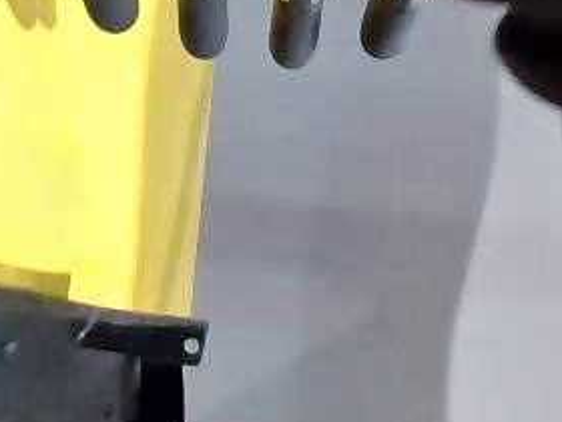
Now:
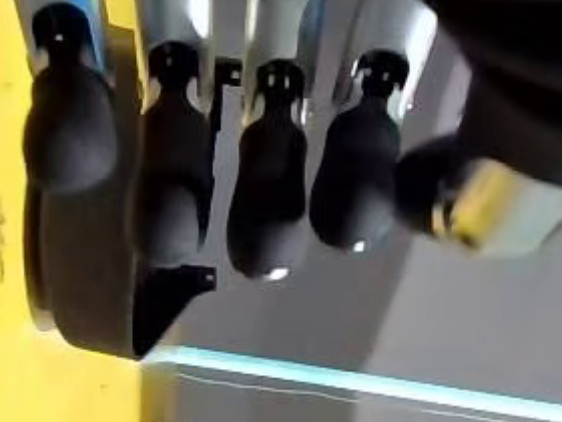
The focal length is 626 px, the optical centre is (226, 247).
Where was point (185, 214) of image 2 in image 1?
moved
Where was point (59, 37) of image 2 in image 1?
moved
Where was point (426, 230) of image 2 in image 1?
on the gripper
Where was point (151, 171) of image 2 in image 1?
moved
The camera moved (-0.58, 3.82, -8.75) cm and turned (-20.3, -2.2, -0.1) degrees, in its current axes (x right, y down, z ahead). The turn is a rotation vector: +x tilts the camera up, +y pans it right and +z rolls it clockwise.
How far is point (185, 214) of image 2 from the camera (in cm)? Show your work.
In image 1: it moved, so can't triangulate
Depth ≈ 12.2 cm
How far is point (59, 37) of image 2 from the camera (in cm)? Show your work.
In image 1: it moved, so can't triangulate
Depth ≈ 11.7 cm
